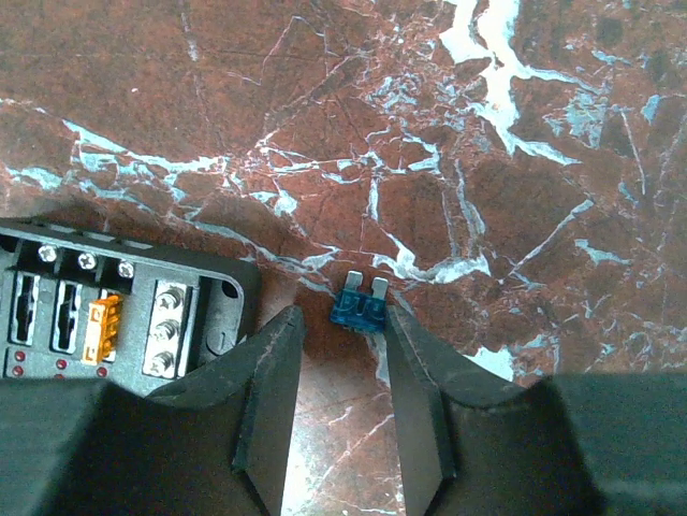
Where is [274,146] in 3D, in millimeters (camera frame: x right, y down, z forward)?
(-25, -39, 144)

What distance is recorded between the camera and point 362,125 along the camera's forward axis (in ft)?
0.471

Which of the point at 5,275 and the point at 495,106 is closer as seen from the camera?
the point at 5,275

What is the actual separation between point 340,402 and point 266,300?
0.047m

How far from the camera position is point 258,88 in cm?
14.1

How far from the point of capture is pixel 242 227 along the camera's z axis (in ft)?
0.484

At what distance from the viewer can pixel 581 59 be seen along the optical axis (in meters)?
0.142

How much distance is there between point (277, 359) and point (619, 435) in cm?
7.8

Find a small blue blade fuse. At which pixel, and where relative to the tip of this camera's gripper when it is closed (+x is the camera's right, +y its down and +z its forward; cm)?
(360, 307), offset (1.1, -0.2, 0.1)

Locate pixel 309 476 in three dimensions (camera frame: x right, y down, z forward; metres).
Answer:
(-0.014, 0.082, 0.161)

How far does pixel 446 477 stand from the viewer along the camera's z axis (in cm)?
6.4

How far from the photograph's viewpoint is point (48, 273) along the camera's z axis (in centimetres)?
12.5

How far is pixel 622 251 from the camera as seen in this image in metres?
0.152

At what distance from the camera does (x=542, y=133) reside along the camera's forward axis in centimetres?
14.5

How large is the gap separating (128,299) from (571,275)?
0.491 feet

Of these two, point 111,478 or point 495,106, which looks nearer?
point 111,478

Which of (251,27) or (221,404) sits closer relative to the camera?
(221,404)

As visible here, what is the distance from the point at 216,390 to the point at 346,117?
0.102 m
